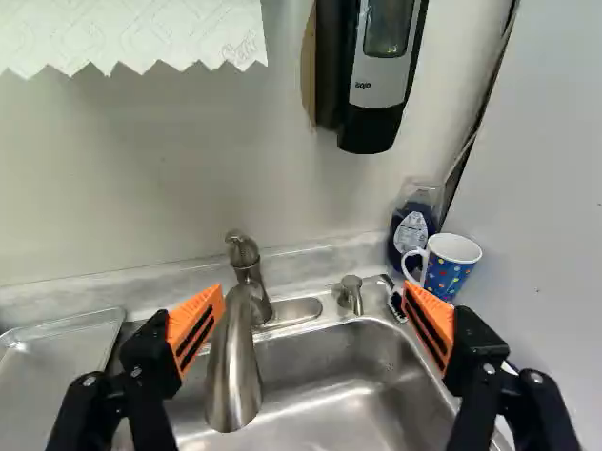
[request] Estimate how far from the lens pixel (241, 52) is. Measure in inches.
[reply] 6.6 in from the camera.
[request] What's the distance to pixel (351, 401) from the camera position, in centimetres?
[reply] It's about 48.5 cm away.
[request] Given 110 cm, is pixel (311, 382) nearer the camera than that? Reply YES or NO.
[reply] YES.
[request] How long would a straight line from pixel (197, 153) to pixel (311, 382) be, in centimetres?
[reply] It's about 51.7 cm.
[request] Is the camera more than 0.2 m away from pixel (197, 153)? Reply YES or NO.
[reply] YES.
